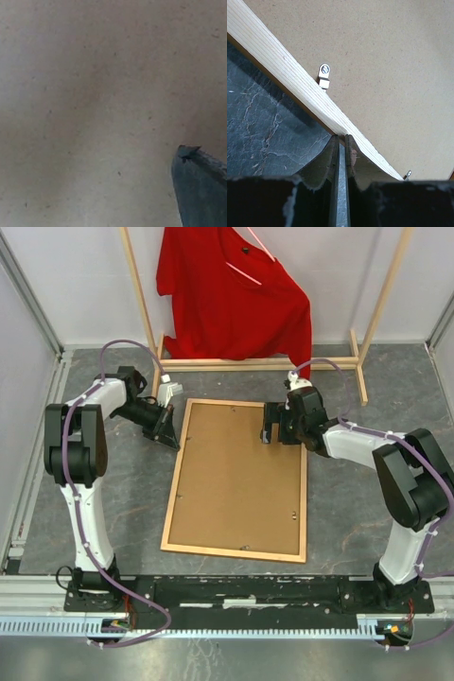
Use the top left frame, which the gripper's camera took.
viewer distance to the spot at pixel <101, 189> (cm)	16.5
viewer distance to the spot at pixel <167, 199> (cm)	16.4
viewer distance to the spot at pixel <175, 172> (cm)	15.5
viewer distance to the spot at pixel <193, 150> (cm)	14.6
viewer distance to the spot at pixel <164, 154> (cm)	16.2
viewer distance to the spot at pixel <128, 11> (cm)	15.6
